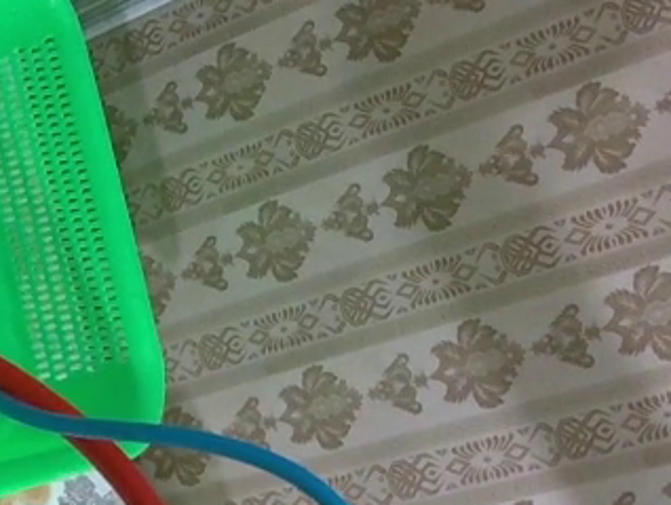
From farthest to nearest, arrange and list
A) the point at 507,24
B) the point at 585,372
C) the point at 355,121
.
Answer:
the point at 355,121 → the point at 507,24 → the point at 585,372

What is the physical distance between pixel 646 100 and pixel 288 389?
1.162ft

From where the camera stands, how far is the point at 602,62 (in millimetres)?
598

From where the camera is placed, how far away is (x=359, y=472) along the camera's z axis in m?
0.644

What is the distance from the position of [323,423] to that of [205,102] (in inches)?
11.43

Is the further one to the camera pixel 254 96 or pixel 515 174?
pixel 254 96

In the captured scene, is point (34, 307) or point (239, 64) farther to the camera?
point (239, 64)

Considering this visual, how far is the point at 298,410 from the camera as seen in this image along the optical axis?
667 millimetres

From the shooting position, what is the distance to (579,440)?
0.586 m

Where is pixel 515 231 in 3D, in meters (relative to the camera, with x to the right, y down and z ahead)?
(0.136, -0.015, 0.613)

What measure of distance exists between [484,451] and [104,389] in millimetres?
279

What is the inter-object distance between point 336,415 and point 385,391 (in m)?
0.045

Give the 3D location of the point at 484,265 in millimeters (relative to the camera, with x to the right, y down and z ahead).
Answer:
(113, 10, 620)

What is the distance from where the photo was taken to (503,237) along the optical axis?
2.022ft

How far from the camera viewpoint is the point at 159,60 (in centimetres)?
73.8

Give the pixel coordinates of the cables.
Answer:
(15, 402)

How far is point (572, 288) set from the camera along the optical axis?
0.595 metres

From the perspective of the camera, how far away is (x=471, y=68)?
0.634 metres
